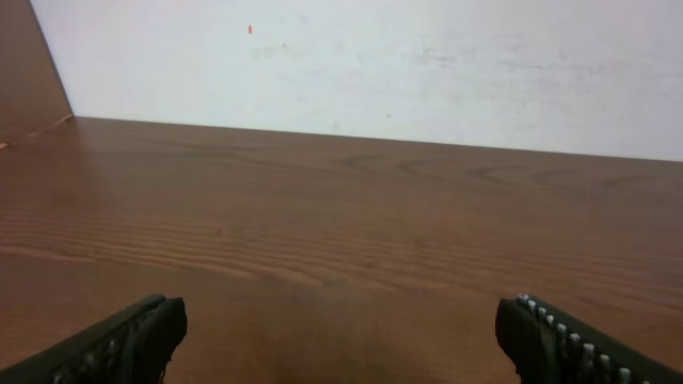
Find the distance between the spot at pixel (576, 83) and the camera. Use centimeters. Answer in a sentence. Along the camera's viewing axis, the spot at pixel (576, 83) is 54.2 cm out.
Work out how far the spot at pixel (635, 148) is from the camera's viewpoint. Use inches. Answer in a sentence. The z-distance from the camera to the spot at pixel (635, 148) is 23.2 in.
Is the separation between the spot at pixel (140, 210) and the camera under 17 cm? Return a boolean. false
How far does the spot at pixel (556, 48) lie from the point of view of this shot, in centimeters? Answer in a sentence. In this image, the depth of the spot at pixel (556, 48) is roughly 51.9 cm.
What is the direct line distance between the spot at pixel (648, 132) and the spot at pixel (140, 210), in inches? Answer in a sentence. distance from the spot at pixel (648, 132) to the spot at pixel (140, 210) is roughly 30.5 in
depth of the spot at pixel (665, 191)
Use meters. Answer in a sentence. The range from the camera to the spot at pixel (665, 191) is 0.504 m.
